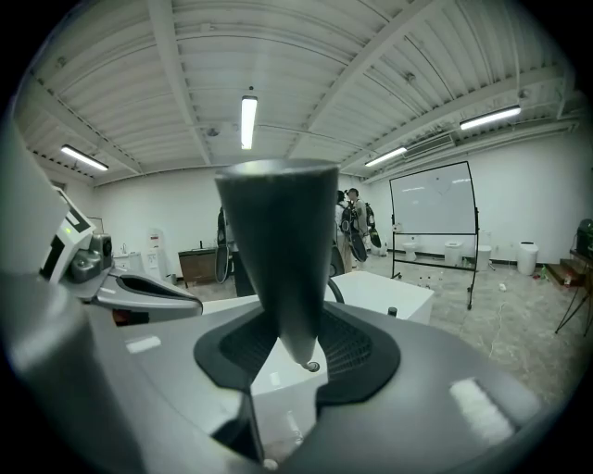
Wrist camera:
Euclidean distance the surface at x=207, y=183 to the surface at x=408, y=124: 4.3 m
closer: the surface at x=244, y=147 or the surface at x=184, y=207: The surface at x=244, y=147
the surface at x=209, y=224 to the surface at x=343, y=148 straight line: 3.6 m
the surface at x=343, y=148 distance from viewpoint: 2.9 m
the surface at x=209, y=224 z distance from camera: 2.8 m
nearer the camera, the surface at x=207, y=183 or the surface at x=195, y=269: The surface at x=195, y=269
